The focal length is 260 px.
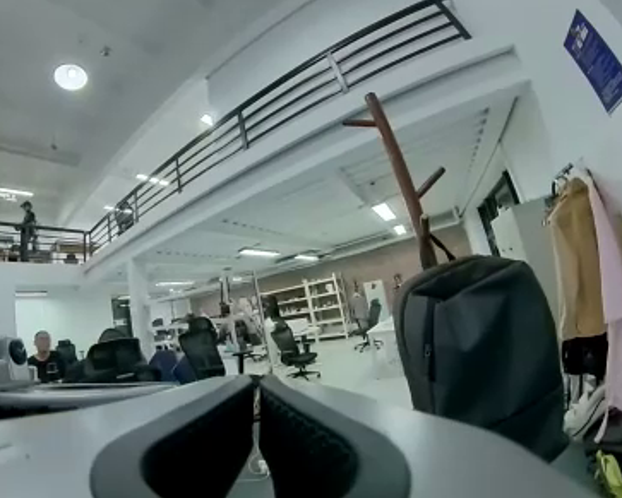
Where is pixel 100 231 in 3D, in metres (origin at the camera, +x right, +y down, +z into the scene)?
(-4.898, -0.414, 4.826)

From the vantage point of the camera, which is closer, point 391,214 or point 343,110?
point 343,110

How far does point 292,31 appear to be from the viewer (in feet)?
9.352

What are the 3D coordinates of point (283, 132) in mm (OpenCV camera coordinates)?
(-243, -1141, 2393)

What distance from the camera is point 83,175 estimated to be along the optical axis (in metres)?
5.070

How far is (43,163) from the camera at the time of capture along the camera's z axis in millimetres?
4292

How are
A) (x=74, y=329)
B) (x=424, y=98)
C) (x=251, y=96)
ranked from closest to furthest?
(x=424, y=98) → (x=251, y=96) → (x=74, y=329)

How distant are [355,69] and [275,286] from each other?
513.3 centimetres

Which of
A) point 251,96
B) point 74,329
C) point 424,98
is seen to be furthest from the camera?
point 74,329

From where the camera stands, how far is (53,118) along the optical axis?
3450 mm

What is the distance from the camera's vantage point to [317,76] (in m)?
2.541

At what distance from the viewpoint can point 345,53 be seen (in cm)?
243.2

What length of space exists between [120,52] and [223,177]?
3.434 meters

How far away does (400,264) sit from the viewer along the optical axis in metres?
6.176

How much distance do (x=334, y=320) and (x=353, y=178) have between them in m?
3.760

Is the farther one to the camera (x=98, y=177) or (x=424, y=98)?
(x=98, y=177)

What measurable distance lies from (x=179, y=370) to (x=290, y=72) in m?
3.657

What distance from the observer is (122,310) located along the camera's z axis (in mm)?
5829

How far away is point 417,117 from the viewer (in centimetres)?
194.2

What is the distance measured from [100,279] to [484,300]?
648.6 centimetres

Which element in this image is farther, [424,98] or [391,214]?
[391,214]

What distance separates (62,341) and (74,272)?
1800 millimetres

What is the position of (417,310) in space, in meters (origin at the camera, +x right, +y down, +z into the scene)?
(0.178, 0.101, 0.421)
